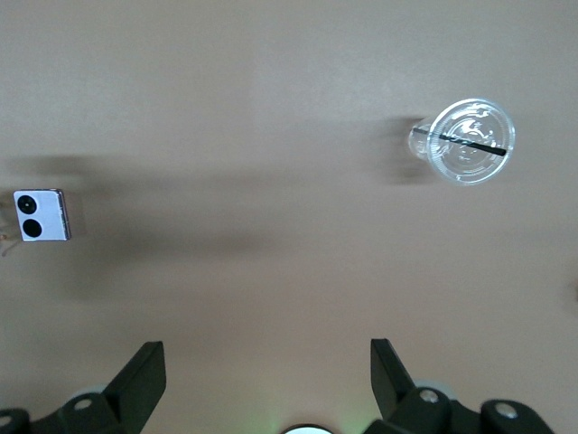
Q: To be at the phone, must the black straw go farther from the camera or closer to it?
(a) closer
(b) farther
A: b
Q: In this gripper camera view, is the phone narrow enough to fit between fingers that open to 100 mm?
(a) Yes
(b) No
A: a
Q: camera fixed. does the phone move left or right to get centred horizontally?
(a) right
(b) left
A: a
Q: Horizontal direction for moving the black straw to the phone? (left/right)
(a) right
(b) left
A: b
